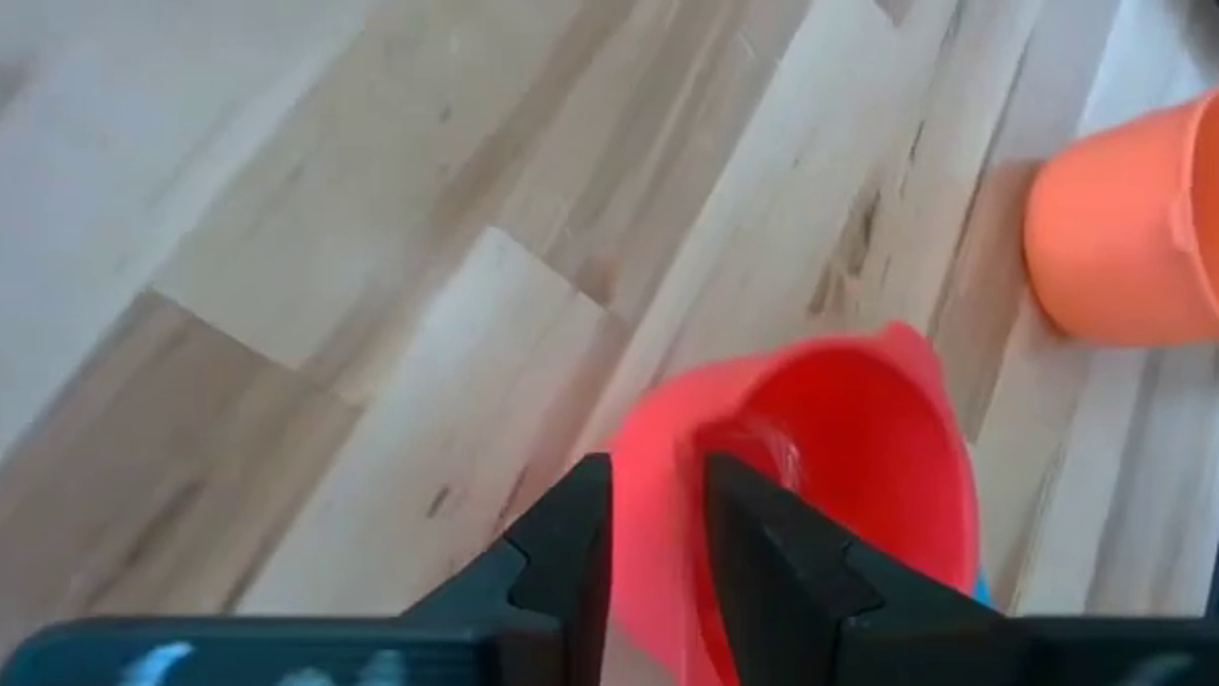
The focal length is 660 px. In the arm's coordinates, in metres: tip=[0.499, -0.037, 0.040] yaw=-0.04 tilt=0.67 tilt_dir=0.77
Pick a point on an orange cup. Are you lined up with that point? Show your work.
Orange cup: at (1138, 201)
Where the gripper would land if lowered vertically: (552, 476)
Gap right in the picture ≈ 0.183 m
Gap up in the picture ≈ 0.083 m
Picture right, in the arm's axes = (cos(yaw), sin(yaw)) = (cos(-0.04), sin(-0.04)) = (0.999, -0.040)
Picture up, in the arm's axes = (-sin(yaw), cos(yaw)) = (0.040, 0.999)
Move = gap right * picture right + gap up * picture up = 0.183 * (0.999, -0.040) + 0.083 * (0.040, 0.999) = (0.186, 0.076) m
Target = tip + move = (0.499, -0.037) + (0.186, 0.076) = (0.685, 0.039) m
Distance to move = sqrt(0.186^2 + 0.076^2) = 0.201 m
Lined up (within 0.02 m)? 0.201 >= 0.02, so no
